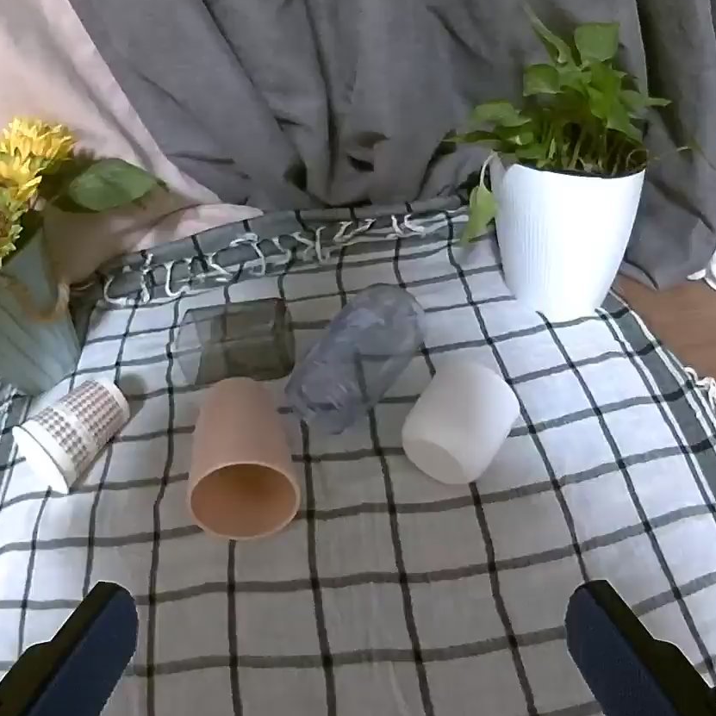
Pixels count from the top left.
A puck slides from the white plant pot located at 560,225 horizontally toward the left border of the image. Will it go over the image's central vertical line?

yes

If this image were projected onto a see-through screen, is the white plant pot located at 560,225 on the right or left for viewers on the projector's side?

right

